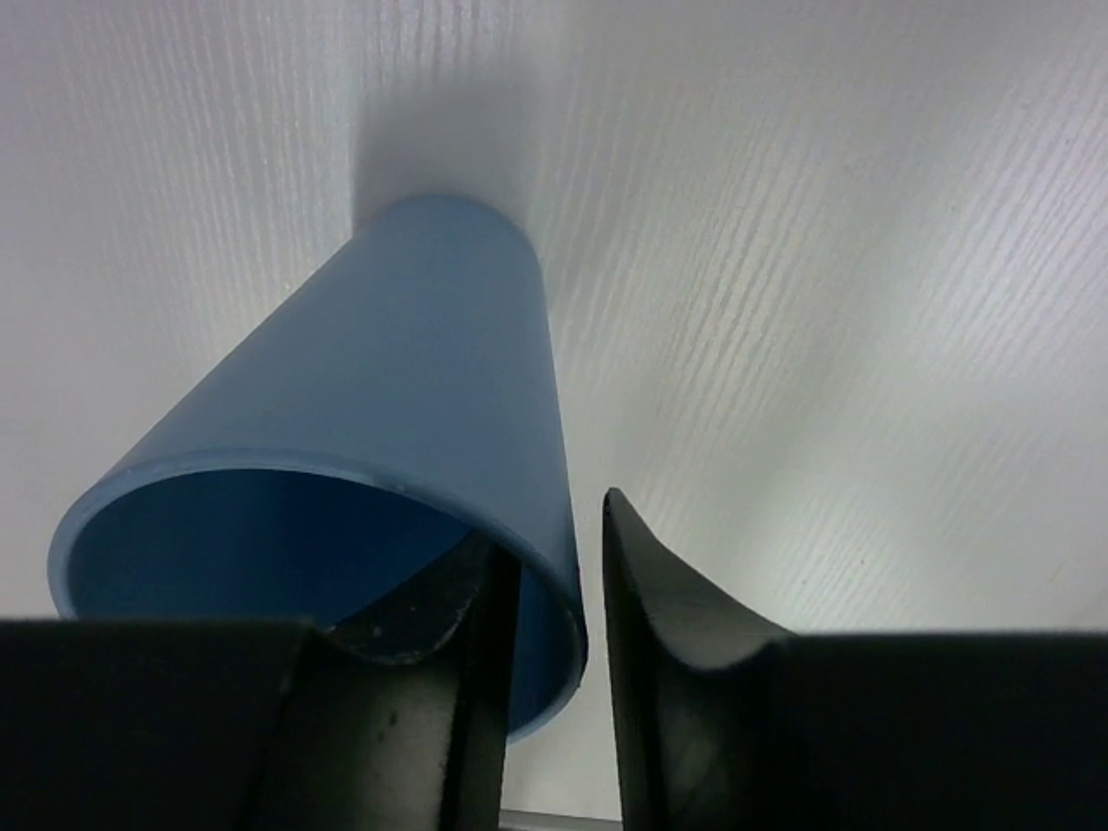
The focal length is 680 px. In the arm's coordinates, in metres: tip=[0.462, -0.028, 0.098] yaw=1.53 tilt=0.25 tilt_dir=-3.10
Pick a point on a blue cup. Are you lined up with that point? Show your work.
Blue cup: at (378, 425)
Spot straight below the gripper: (556, 502)
Offset right in the picture ≈ -0.023 m
Offset up in the picture ≈ 0.047 m
Picture right, in the arm's axes = (cos(yaw), sin(yaw)) = (cos(1.53), sin(1.53)) = (0.041, 0.999)
Picture up, in the arm's axes = (-sin(yaw), cos(yaw)) = (-0.999, 0.041)
Move = offset right × picture right + offset up × picture up = -0.023 × (0.041, 0.999) + 0.047 × (-0.999, 0.041) = (-0.048, -0.021) m
Target = tip + move = (0.462, -0.028) + (-0.048, -0.021) = (0.414, -0.049) m
Length of the move = √((-0.048)² + (-0.021)²) = 0.052 m
Lined up (within 0.02 m)? 0.052 ≥ 0.02, so no
